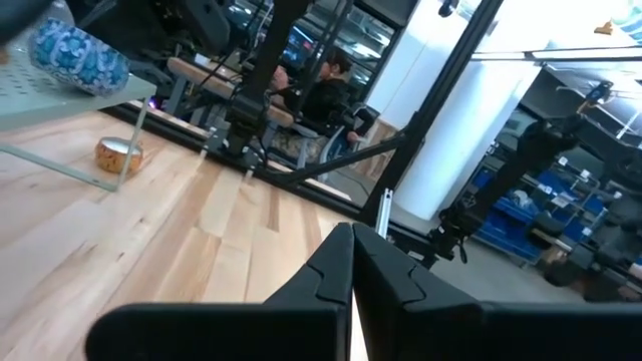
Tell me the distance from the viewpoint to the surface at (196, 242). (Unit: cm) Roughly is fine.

roughly 44 centimeters

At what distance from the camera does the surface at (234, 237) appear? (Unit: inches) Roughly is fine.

roughly 19 inches

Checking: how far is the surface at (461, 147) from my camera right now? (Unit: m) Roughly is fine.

roughly 4.26 meters

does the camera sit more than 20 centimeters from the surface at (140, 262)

yep

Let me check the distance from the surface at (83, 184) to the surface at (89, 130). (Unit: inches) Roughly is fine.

roughly 8 inches

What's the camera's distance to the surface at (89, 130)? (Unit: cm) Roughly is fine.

roughly 57 centimeters

